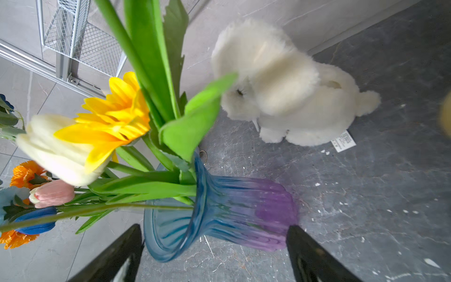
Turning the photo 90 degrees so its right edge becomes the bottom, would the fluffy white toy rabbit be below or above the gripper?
below
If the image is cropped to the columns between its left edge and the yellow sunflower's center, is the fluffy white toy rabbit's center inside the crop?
no
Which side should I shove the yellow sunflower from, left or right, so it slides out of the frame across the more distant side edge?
left
